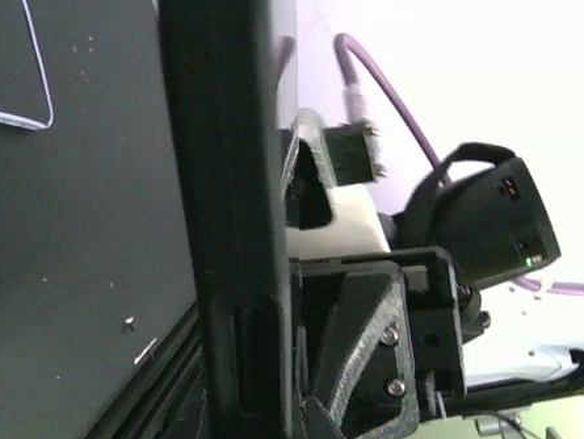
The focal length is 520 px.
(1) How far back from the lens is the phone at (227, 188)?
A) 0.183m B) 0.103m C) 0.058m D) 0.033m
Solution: C)
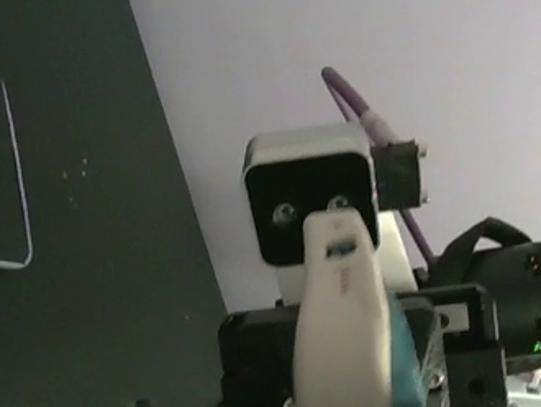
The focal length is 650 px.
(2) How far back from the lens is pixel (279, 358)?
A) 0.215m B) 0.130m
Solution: A)
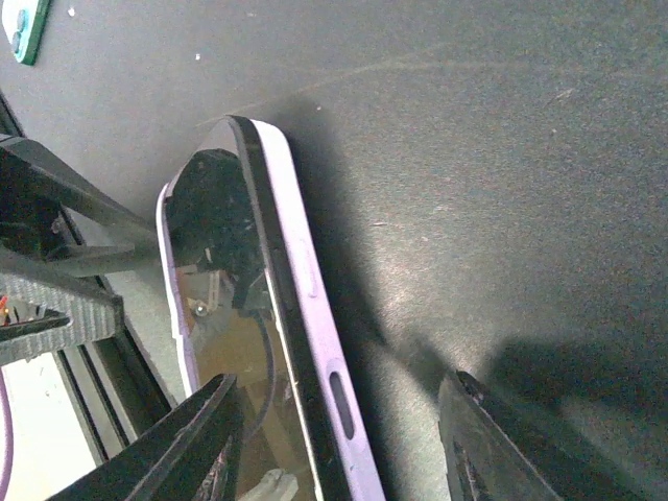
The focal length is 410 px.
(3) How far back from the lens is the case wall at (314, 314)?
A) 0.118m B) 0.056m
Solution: A)
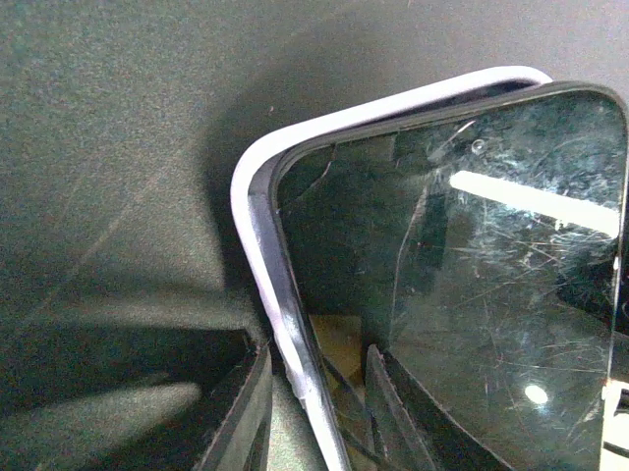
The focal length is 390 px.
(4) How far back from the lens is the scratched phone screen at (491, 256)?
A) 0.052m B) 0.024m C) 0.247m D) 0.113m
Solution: D)
